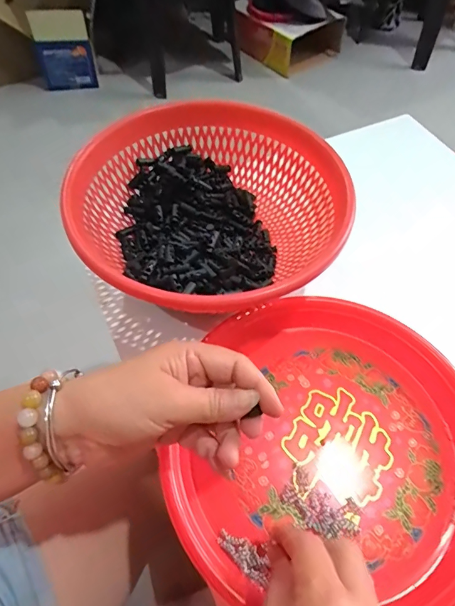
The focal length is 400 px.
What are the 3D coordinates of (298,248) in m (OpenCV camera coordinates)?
(0.075, -0.057, 0.422)

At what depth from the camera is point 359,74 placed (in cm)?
163.2

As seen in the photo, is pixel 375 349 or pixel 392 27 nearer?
pixel 375 349

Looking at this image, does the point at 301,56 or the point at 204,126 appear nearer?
the point at 204,126

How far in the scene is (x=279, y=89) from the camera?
1.612 m

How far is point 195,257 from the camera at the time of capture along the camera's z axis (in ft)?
1.231

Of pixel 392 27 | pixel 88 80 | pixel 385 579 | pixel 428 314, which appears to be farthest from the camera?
pixel 392 27

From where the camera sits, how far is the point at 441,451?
0.330 meters

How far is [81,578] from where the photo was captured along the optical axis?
0.364 m

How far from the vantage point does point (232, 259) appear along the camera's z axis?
1.209 feet

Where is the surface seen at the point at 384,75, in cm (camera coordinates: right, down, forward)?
(64.1, -93.1, 163.4)

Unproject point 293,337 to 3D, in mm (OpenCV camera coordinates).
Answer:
(63, 32, 380)

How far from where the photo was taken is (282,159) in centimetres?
44.5

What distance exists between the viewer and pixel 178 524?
274mm

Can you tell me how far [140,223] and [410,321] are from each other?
31.1 centimetres

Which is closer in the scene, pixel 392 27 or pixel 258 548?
pixel 258 548

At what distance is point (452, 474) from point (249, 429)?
7.60 inches

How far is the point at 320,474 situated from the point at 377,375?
0.350 ft

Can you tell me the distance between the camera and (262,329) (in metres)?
0.376

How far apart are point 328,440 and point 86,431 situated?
0.200 metres

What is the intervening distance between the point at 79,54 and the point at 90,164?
4.232 ft

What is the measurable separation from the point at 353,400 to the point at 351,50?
1.744 metres

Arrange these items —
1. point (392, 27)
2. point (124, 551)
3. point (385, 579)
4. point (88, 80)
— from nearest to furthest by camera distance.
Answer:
1. point (385, 579)
2. point (124, 551)
3. point (88, 80)
4. point (392, 27)
